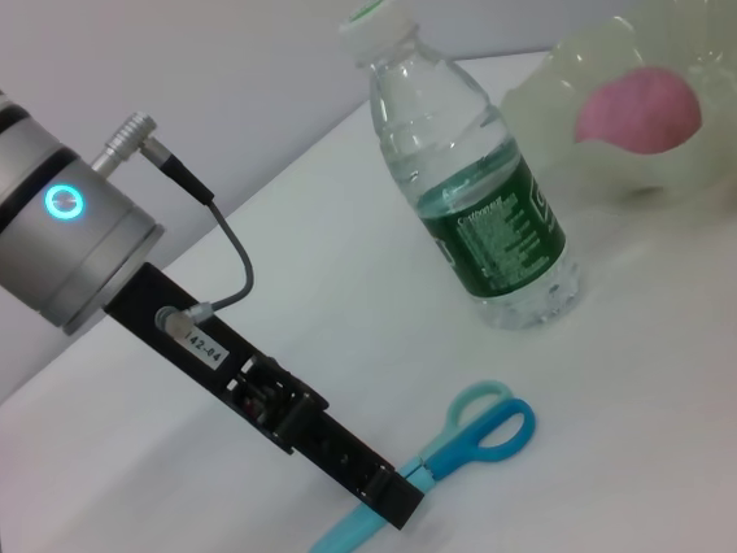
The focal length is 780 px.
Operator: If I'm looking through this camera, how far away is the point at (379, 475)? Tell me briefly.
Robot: Looks like 12.8 inches.
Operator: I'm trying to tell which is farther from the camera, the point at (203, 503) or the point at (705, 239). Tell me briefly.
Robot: the point at (203, 503)
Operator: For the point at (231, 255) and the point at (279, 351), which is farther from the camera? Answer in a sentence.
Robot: The point at (231, 255) is more distant.
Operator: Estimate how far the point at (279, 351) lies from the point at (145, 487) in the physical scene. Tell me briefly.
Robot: Somewhere around 4.9 inches.
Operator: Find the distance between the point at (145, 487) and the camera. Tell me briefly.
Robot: Somewhere near 20.1 inches.
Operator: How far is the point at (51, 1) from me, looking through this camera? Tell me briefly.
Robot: Looks like 30.6 inches.
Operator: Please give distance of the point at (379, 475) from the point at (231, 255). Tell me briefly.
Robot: 18.8 inches
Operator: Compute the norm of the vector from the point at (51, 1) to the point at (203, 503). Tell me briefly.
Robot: Roughly 21.7 inches.
